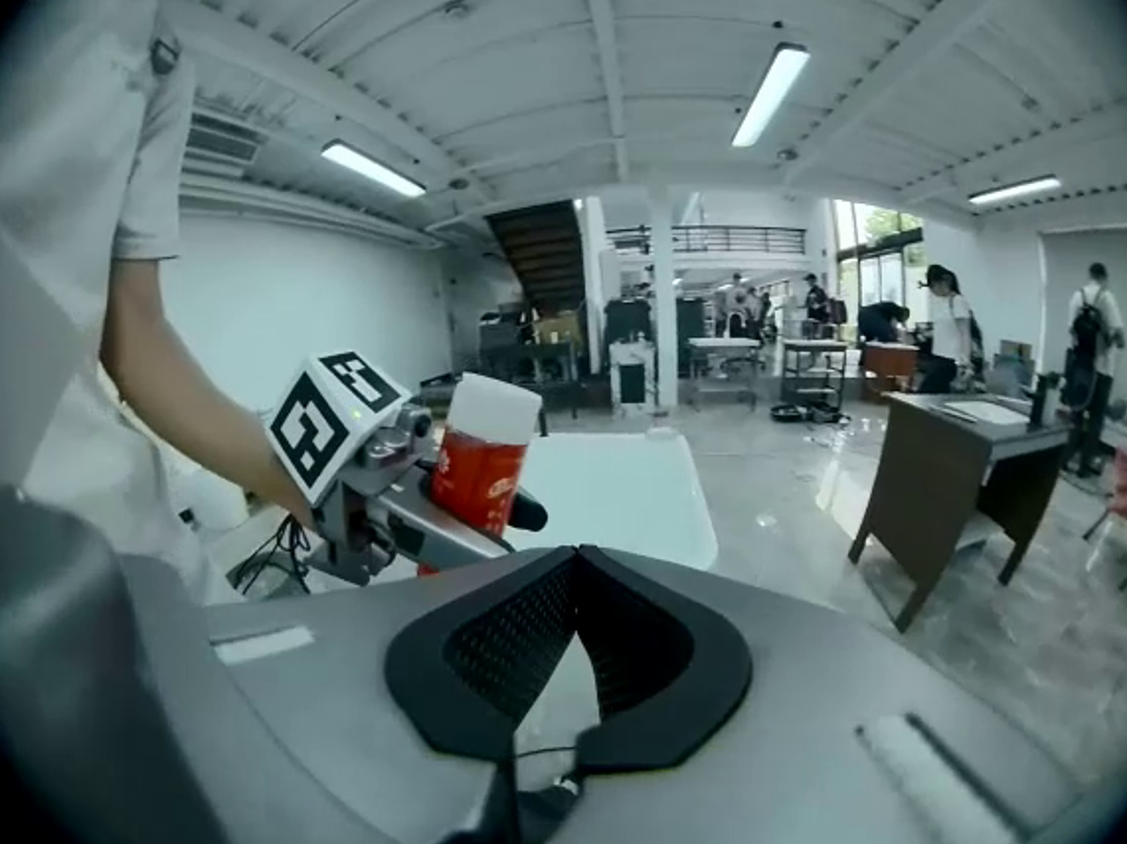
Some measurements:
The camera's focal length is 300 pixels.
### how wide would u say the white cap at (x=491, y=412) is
My estimate is 3.4cm.

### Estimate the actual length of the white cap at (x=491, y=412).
Maybe 4.9cm.

